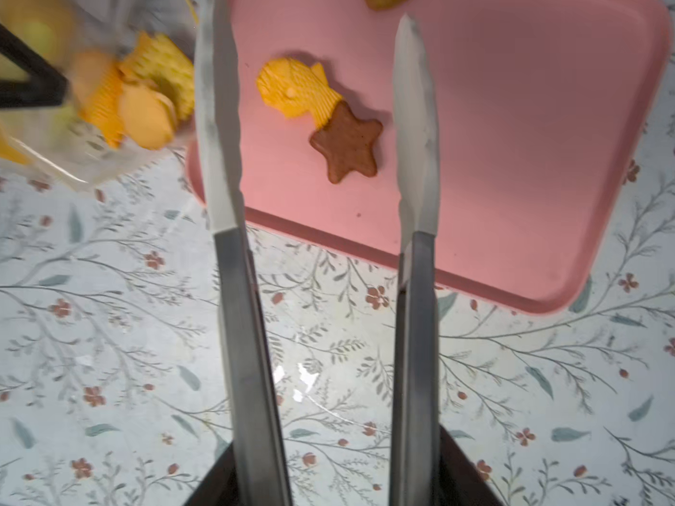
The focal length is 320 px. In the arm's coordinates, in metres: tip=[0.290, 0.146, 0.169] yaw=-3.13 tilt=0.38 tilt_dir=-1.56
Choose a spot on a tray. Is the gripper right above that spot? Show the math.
Tray: pixel (524, 126)
Spot straight below the gripper: (350, 310)
Gap right in the picture: about 0.128 m
Gap up in the picture: about 0.131 m
Picture right, in the arm's axes = (cos(yaw), sin(yaw)) = (cos(-3.13), sin(-3.13)) = (-1.000, -0.012)
Picture up, in the arm's axes = (-sin(yaw), cos(yaw)) = (0.012, -1.000)
Move = gap right * picture right + gap up * picture up = 0.128 * (-1.000, -0.012) + 0.131 * (0.012, -1.000) = (-0.126, -0.133) m
Target = tip + move = (0.290, 0.146) + (-0.126, -0.133) = (0.164, 0.013) m
Length of the move = sqrt((-0.126)^2 + (-0.133)^2) = 0.183 m
Lined up (within 0.02 m)? 0.183 >= 0.02, so no
